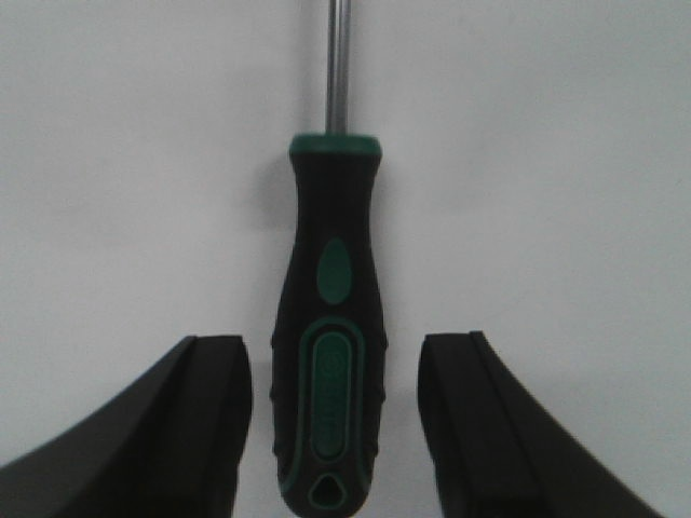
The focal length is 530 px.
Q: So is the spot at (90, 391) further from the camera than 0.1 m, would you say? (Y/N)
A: Y.
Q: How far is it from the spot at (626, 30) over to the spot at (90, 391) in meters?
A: Approx. 0.210 m.
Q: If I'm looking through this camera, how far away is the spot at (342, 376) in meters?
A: Approx. 0.144 m.
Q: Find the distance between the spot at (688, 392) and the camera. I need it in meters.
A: Approx. 0.190 m.
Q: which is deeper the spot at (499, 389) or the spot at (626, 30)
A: The spot at (626, 30).
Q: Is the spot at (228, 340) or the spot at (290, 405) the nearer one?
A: The spot at (228, 340).
